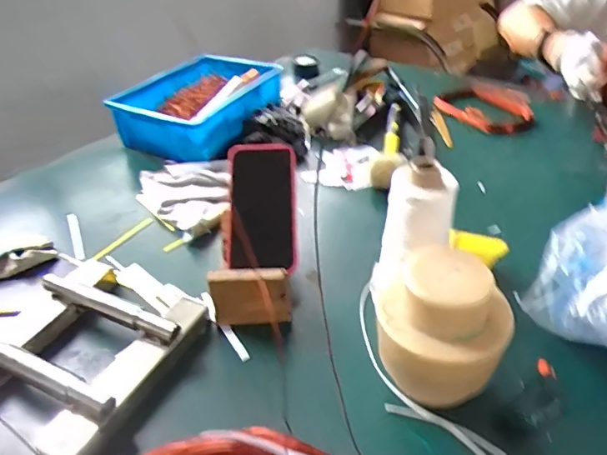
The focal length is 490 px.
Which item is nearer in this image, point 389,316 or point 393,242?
point 389,316

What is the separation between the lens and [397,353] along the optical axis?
0.42 metres

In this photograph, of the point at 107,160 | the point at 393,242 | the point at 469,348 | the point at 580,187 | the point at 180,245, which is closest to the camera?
the point at 469,348

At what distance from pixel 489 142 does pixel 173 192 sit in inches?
20.68

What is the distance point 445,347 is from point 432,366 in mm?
19

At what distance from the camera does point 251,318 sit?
520mm

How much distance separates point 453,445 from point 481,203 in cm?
37.4

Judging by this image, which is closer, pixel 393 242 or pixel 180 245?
pixel 393 242

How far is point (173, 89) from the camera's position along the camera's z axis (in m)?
0.91

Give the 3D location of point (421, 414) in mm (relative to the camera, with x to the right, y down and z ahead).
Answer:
(104, 165, 435)

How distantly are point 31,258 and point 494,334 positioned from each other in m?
0.52

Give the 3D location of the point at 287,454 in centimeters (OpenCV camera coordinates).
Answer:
(-0.8, 10.8, 23.5)

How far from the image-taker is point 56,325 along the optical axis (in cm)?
52.0

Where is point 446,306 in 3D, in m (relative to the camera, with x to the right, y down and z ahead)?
(0.112, 0.061, 0.385)

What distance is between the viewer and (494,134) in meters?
0.86

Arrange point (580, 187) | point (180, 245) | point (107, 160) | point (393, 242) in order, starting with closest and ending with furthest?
point (393, 242) → point (180, 245) → point (580, 187) → point (107, 160)

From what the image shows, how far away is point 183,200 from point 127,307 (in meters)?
0.23

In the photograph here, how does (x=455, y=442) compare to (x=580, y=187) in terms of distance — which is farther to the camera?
(x=580, y=187)

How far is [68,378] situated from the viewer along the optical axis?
1.415 ft

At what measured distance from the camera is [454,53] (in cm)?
186.9

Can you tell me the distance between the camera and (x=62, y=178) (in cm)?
79.4

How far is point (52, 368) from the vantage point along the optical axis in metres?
0.44

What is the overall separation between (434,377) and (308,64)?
0.85 m
